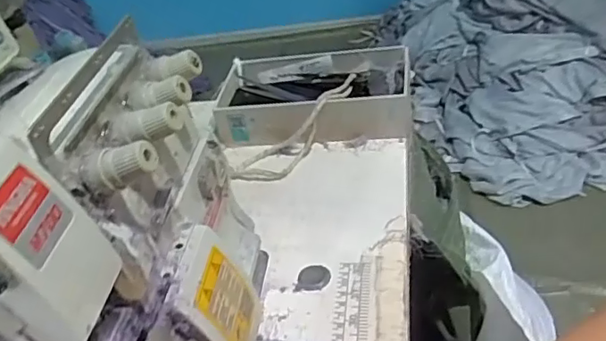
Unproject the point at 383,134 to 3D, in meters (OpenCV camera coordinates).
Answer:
(0.085, -0.038, 0.609)

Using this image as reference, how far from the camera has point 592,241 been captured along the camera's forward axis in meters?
1.601

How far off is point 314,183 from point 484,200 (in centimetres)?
107.4

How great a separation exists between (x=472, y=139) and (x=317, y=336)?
1347 mm

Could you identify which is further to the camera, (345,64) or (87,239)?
(345,64)

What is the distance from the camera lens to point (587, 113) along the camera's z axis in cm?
157.5

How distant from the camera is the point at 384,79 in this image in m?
0.615

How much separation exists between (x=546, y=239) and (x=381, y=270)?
50.81 inches

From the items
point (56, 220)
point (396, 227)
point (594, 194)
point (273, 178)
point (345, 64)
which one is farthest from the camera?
point (594, 194)

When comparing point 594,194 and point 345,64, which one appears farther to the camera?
point 594,194

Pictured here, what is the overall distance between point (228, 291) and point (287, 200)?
0.185 m

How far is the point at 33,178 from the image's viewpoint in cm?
23.8

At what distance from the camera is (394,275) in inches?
18.16

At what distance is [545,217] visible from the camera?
1.558m

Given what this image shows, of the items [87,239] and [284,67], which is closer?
[87,239]

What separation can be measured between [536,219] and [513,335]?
104.3 centimetres

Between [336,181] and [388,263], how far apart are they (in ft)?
0.409

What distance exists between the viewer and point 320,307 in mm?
449

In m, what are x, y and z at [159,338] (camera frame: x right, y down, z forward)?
(-0.083, 0.097, 0.328)

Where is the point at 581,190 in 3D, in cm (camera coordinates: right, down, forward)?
(72.9, 5.3, 152.1)

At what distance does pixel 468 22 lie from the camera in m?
1.870

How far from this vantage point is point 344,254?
19.21 inches

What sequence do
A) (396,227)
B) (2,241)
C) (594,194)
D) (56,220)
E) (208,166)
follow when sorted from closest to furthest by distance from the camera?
(2,241) < (56,220) < (208,166) < (396,227) < (594,194)
